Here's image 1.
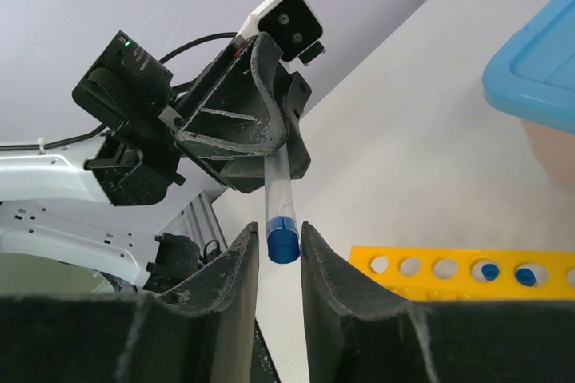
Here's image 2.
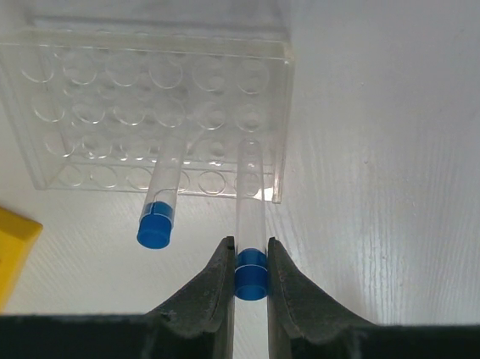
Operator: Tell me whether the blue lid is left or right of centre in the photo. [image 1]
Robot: Right
